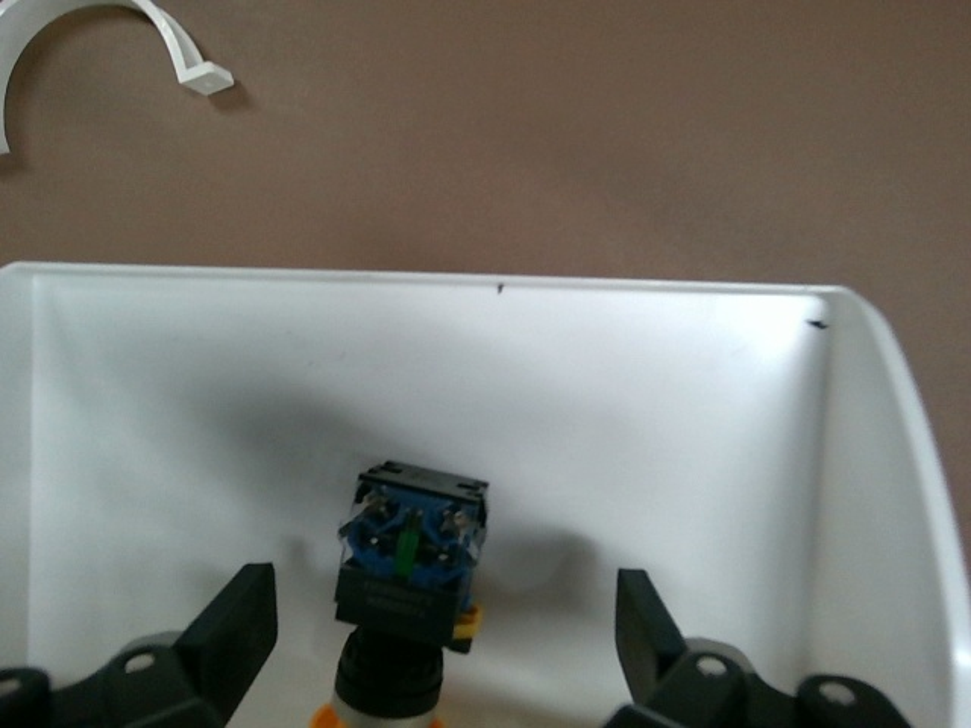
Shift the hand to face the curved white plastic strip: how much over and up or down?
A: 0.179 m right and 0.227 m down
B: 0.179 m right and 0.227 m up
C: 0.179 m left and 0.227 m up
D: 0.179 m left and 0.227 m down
C
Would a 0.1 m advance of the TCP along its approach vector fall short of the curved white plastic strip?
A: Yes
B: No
A
